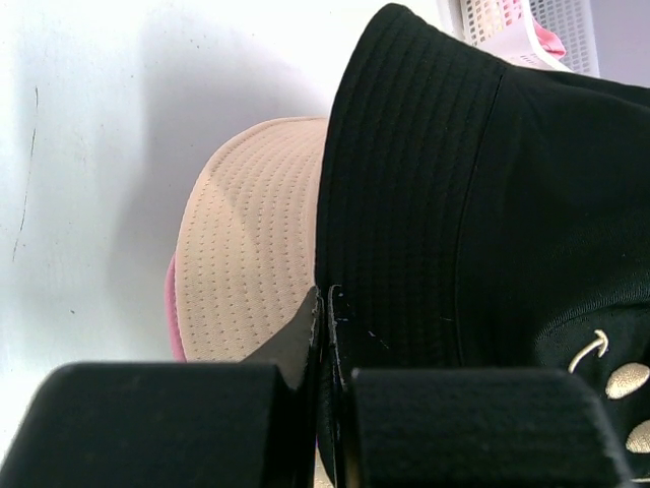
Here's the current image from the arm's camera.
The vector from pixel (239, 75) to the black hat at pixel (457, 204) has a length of 225 mm.
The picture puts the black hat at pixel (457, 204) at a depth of 139 mm.
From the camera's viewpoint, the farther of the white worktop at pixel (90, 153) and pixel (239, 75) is pixel (239, 75).
